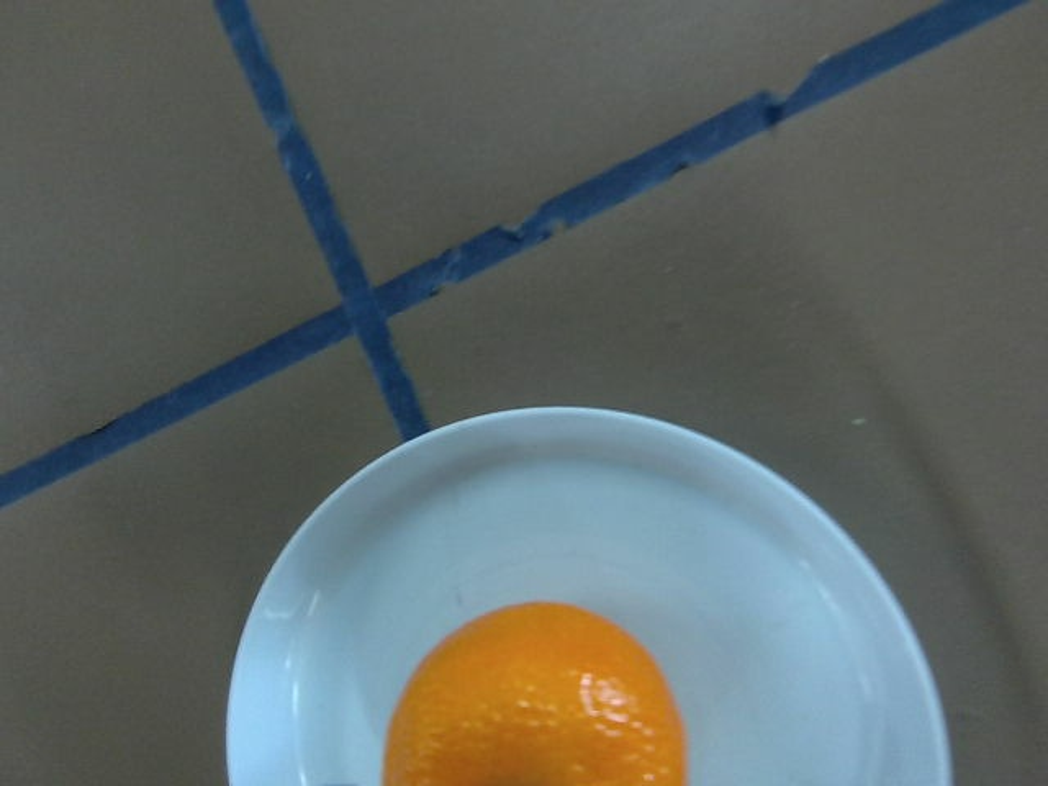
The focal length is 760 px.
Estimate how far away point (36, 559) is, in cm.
24.7
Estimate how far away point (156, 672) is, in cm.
24.0
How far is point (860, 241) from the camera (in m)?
0.200
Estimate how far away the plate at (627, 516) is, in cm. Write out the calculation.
True span ≈ 16.5 cm
Opposite edges: (257, 596), (891, 596)
Apparent span = 891 - 257 = 634 px
Distance from the camera = focal length * true span / apparent span = 760 * 16.5 / 634 = 19.8 cm
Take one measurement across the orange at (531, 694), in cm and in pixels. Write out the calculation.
True span ≈ 6.8 cm
Opposite edges: (403, 694), (670, 694)
Apparent span = 670 - 403 = 267 px
